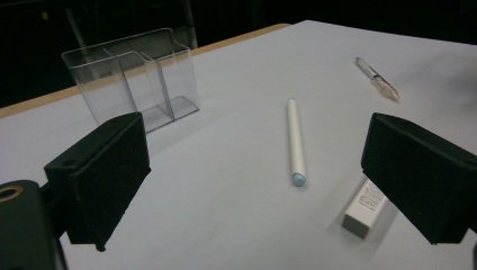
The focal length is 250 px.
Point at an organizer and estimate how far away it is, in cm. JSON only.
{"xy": [132, 71], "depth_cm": 26.2}
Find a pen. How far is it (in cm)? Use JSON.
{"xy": [386, 89], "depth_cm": 34.3}
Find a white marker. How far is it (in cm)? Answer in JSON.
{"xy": [298, 177], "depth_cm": 22.1}
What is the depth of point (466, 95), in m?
0.33
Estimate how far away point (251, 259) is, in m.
0.17
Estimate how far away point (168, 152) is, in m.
0.28
